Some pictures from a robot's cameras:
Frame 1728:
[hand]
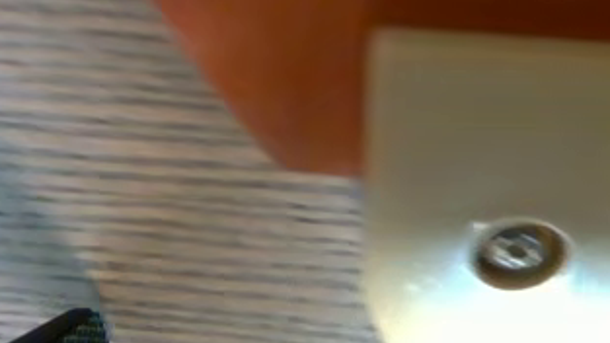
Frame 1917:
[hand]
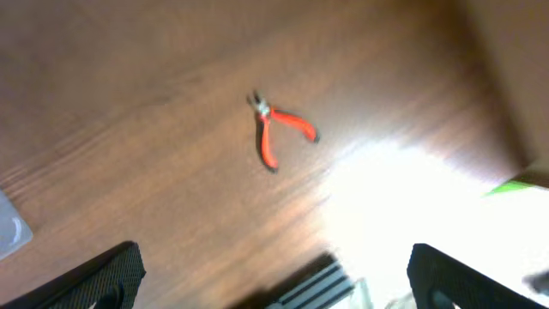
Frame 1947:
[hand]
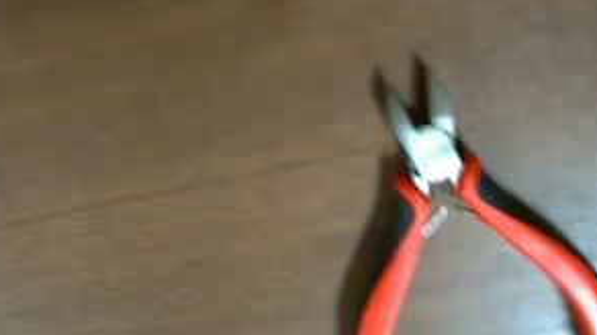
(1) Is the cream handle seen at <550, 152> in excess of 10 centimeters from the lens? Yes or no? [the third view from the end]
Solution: no
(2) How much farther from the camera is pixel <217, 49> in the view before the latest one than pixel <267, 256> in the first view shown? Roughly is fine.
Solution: 28 centimeters
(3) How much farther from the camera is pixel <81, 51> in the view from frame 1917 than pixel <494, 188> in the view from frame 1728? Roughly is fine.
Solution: 30 centimeters
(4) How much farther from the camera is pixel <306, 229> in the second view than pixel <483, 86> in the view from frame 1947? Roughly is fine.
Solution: 23 centimeters
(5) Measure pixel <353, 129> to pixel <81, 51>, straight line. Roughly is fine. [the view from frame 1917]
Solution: 38 centimeters
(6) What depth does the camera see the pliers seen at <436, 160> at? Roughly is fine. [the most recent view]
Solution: 18 centimeters
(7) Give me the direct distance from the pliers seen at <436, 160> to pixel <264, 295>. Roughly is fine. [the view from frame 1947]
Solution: 7 centimeters
